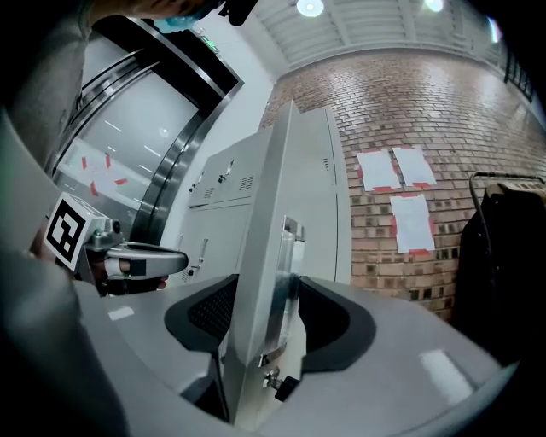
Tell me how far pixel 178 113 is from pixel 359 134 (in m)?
1.501

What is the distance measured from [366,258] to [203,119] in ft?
5.188

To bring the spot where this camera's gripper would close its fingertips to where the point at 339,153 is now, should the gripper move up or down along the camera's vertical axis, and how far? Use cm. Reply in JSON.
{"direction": "up", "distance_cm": 24.3}

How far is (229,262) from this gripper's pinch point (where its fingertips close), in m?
0.368

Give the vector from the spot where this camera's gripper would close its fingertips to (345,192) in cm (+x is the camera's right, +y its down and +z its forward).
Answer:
(19.5, -11.0, 19.8)

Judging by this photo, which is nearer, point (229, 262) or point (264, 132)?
point (229, 262)

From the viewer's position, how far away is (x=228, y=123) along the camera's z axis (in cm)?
112.6

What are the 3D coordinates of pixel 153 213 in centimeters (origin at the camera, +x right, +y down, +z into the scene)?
(-71.0, -0.4, 60.1)

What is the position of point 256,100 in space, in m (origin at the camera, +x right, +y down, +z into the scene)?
(-0.266, -1.814, 1.644)

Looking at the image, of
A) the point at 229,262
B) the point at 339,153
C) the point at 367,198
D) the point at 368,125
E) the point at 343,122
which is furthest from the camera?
the point at 343,122

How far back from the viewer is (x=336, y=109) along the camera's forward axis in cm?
100.5

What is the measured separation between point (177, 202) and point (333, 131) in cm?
92.4

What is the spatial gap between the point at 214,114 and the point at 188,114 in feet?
0.811

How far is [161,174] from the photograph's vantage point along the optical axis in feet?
2.309

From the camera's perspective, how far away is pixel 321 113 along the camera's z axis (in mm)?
468

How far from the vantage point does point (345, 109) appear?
3.084 feet

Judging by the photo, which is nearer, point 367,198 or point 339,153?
point 339,153

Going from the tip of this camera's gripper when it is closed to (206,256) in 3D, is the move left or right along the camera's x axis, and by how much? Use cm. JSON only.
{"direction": "left", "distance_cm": 27.6}

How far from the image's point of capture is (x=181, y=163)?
2.444 feet

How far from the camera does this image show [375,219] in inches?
21.51

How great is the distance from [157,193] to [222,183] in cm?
48.7

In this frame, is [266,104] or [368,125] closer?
[368,125]

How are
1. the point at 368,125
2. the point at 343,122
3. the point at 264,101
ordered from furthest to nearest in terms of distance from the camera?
the point at 264,101, the point at 343,122, the point at 368,125

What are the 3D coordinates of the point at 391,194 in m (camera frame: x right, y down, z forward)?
(0.628, -0.108, 0.541)

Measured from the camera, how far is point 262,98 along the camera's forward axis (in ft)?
5.920

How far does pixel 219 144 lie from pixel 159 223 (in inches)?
32.22

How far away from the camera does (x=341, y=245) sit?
0.862ft
